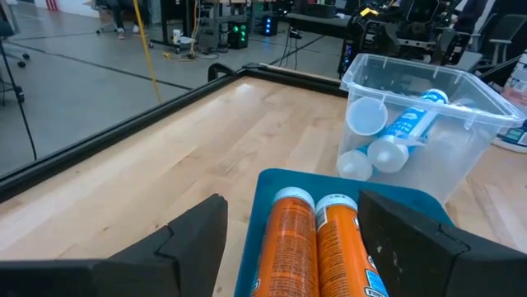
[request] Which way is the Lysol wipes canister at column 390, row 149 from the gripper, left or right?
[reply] right
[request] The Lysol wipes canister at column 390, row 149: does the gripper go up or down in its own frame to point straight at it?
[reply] down
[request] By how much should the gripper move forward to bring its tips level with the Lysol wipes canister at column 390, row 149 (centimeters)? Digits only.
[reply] 21.1
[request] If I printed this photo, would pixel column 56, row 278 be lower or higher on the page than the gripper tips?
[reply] lower
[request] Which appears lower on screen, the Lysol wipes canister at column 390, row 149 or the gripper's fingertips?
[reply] the gripper's fingertips
